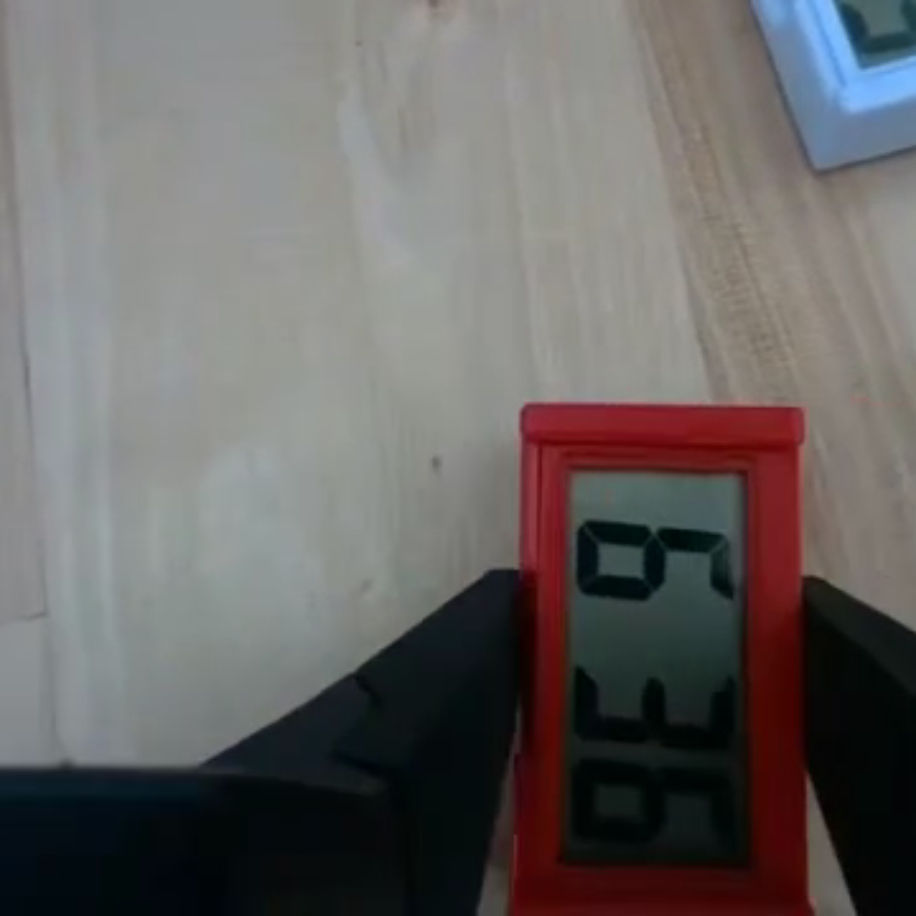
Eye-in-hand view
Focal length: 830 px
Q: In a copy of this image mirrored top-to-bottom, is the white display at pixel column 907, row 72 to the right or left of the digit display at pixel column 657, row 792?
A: right
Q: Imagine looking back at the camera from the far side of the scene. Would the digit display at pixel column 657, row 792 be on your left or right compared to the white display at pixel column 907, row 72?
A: right
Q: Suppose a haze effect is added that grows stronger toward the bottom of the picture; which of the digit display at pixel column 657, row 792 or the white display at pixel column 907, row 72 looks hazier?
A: the digit display
